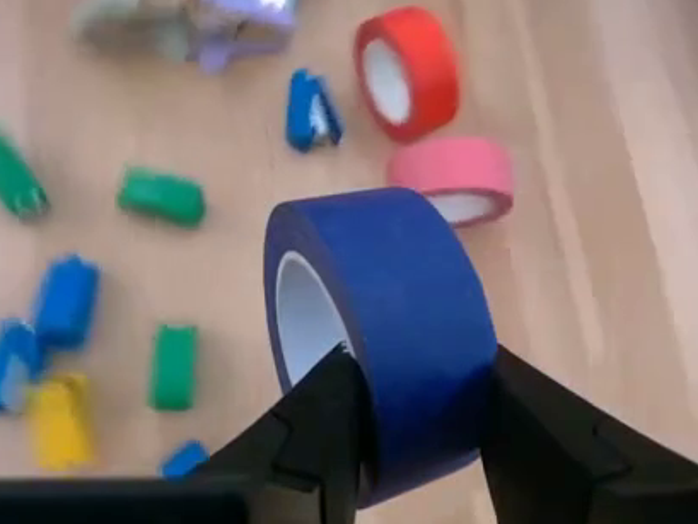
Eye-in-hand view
Prompt: Which is nearer to us in this shot, the spot at pixel (326, 174) or the blue tape roll seen at (383, 335)? Reply in plain English.
Response: That's the blue tape roll seen at (383, 335).

Prompt: does the spot at pixel (572, 128) sit closer to the lens than the spot at pixel (256, 11) does
Yes or no?
Response: No

Prompt: How far away from the viewer does the spot at pixel (362, 67) sit? Reply in plain English.
Response: Close to 0.29 m.

Prompt: Given the spot at pixel (594, 502) and the spot at pixel (180, 60), return the one farther from the camera. Reply in plain English.
Response: The spot at pixel (180, 60) lies farther out.

Prompt: Determine the distance from the spot at pixel (572, 128) to the blue tape roll seen at (383, 335). Reply in plain English.
Response: Close to 0.29 m.

Prompt: What is the distance between the camera and the spot at pixel (11, 176)? Reply in plain English.
Response: It's roughly 0.25 m from the lens.

